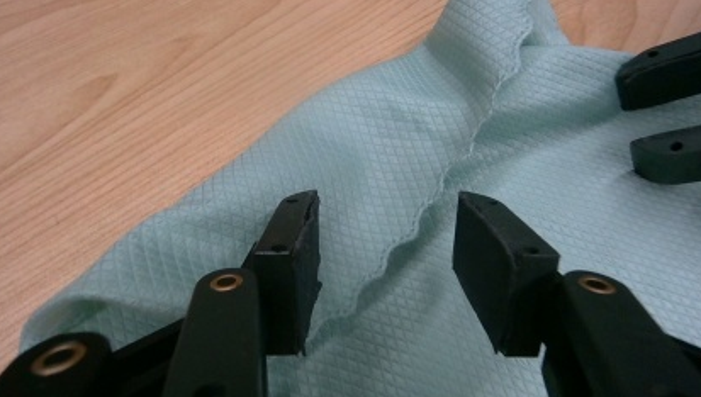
Compare the surface at (459, 311) with the surface at (165, 387): which one is closer to the camera? Reply in plain English.
Going with the surface at (165, 387).
From the camera's viewpoint, is the surface at (274, 346) closer in than the surface at (661, 170)?
Yes
Would you say the cloth at (374, 141) or the surface at (586, 162) is farther from the camera? Reply in plain English.
The surface at (586, 162) is the more distant one.
How far into the scene is the surface at (192, 53), counting from the camera, in cm? Reply in plain English.
About 15.6 cm from the camera.
please estimate depth for the surface at (67, 43)
I need it in cm. Reply in plain English.
Roughly 15.8 cm.
What distance is there between the cloth at (374, 141) and the surface at (459, 311), in cm? Reply in plain English.
Close to 5.3 cm.
Estimate the real-world distance between the surface at (67, 43) and the surface at (165, 387). I need it in cm. Reply in plain English.
17.4 cm or so.
